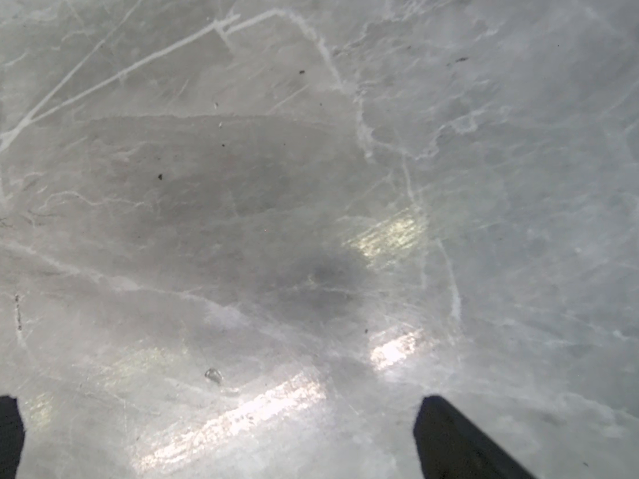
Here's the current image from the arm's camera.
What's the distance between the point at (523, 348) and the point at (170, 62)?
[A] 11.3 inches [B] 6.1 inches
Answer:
[B] 6.1 inches
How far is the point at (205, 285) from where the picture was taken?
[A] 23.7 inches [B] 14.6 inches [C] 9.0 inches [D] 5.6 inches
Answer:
[D] 5.6 inches
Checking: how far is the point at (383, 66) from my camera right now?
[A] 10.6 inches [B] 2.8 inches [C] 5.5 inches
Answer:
[C] 5.5 inches
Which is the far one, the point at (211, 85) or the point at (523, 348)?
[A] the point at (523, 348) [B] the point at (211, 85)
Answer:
[A] the point at (523, 348)
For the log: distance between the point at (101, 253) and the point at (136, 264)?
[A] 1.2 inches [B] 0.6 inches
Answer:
[B] 0.6 inches
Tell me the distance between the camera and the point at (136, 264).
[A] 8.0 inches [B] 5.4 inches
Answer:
[B] 5.4 inches
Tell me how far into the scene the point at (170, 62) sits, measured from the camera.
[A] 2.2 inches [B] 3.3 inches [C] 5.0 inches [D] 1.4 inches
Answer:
[C] 5.0 inches
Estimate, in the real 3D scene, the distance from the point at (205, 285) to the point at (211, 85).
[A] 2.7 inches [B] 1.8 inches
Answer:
[A] 2.7 inches
